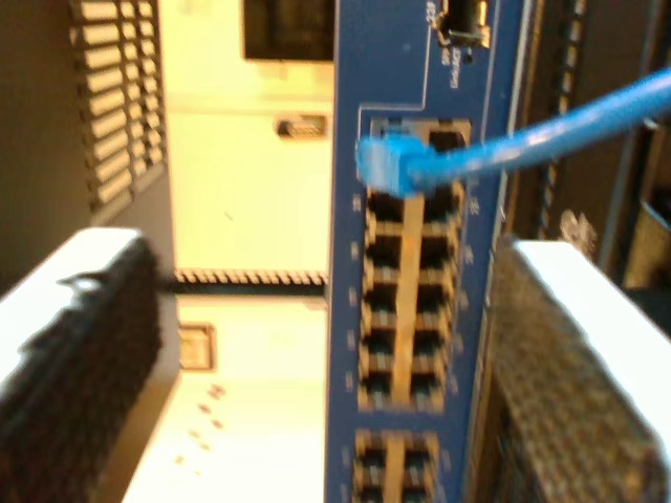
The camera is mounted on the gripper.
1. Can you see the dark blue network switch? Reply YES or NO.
YES
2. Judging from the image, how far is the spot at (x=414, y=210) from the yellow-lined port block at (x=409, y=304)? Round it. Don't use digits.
one inch
